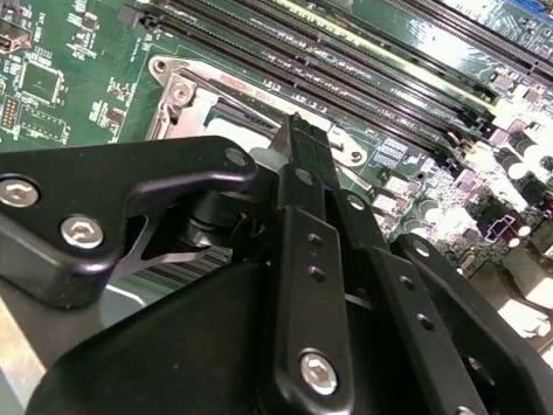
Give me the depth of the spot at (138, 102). 196 millimetres
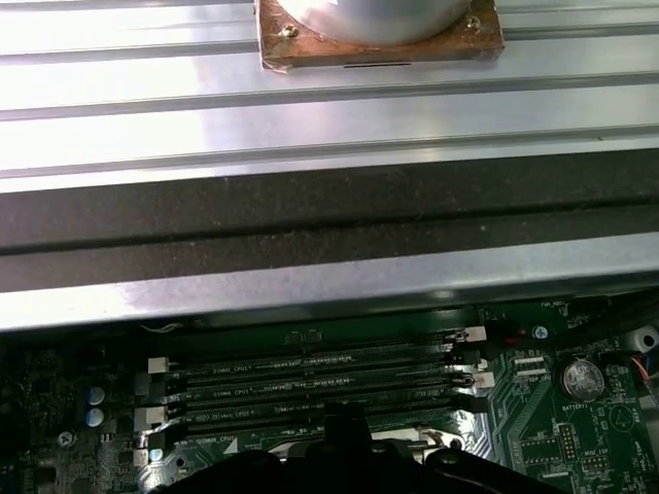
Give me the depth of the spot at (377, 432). 188 millimetres
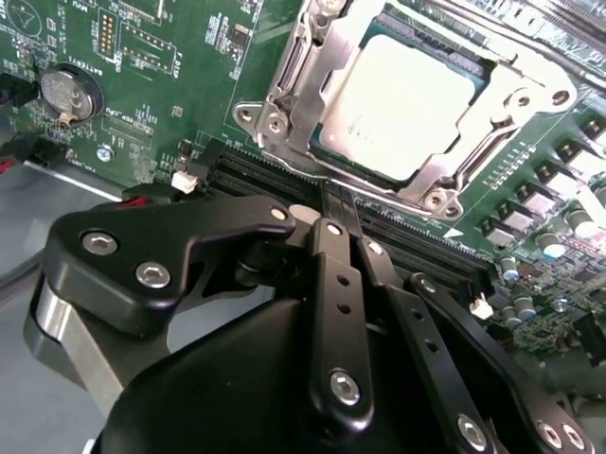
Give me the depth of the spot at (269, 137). 143 millimetres
